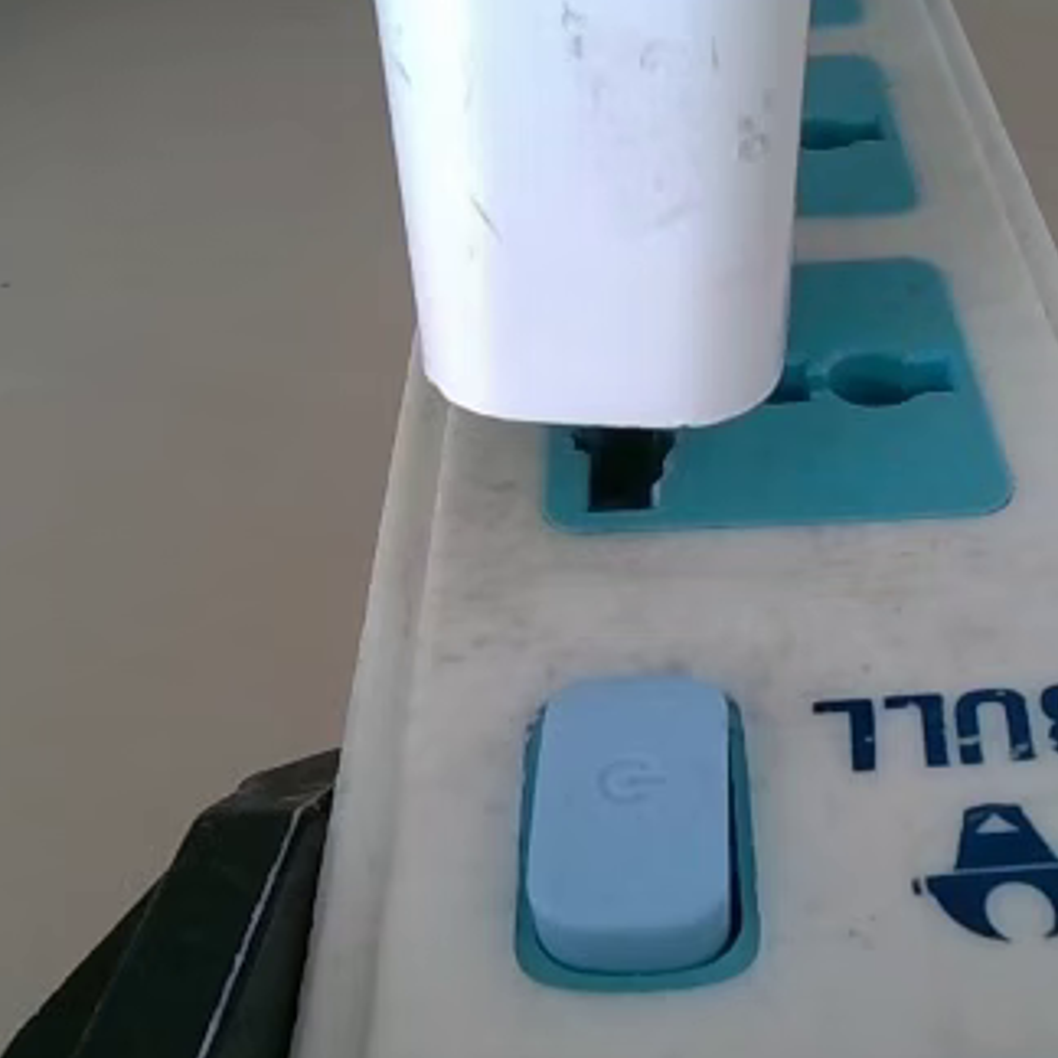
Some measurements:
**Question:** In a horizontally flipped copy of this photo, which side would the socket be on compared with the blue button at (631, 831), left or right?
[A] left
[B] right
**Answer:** [A] left

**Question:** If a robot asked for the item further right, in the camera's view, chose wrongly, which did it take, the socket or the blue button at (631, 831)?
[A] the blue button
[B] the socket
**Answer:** [A] the blue button

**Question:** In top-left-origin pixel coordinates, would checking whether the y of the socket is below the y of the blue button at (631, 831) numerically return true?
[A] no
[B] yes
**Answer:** [B] yes

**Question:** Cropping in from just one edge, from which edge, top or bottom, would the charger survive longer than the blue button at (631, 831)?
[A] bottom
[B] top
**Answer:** [A] bottom

